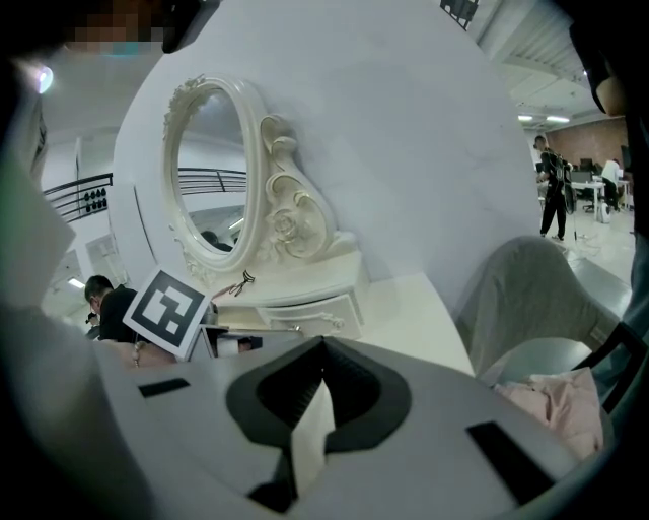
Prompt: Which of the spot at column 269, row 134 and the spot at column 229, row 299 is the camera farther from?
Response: the spot at column 229, row 299

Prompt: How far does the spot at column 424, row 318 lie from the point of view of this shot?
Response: ~19.5 cm

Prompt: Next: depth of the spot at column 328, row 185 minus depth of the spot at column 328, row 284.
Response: ~9.6 cm

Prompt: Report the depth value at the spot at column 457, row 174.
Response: ~21.5 cm

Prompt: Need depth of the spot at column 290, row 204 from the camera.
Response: ~30.1 cm

